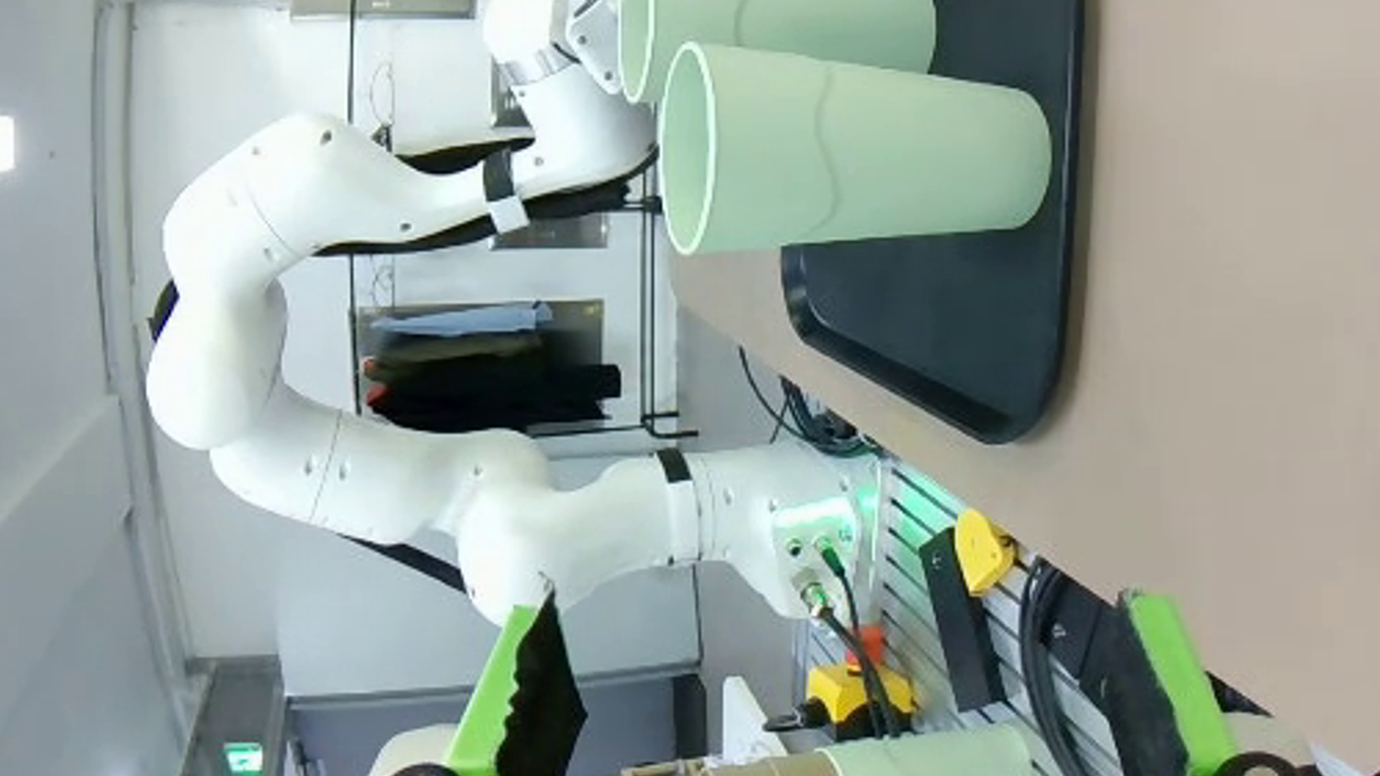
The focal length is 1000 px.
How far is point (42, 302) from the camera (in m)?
2.703
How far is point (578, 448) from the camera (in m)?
4.122
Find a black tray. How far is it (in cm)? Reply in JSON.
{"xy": [953, 318], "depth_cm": 52.0}
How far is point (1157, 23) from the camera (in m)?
0.362
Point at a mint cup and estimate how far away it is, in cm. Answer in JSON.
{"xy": [787, 150], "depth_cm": 37.4}
